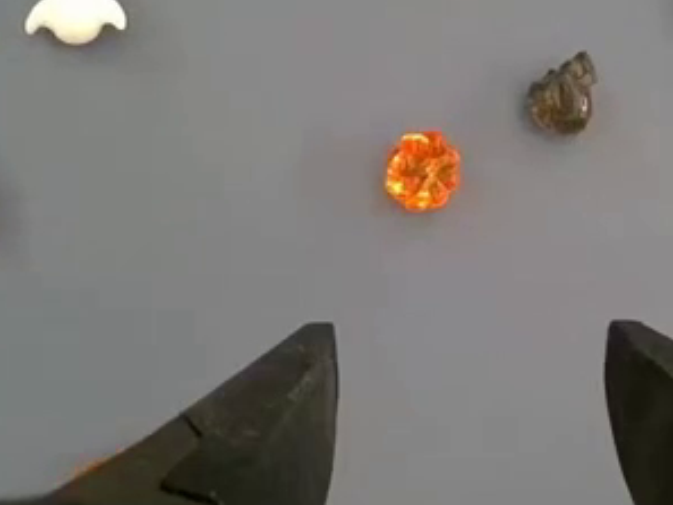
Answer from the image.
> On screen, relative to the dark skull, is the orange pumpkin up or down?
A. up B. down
B
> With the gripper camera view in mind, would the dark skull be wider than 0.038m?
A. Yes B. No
B
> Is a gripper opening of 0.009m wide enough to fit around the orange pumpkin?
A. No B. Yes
A
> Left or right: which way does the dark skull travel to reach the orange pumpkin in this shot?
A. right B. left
B
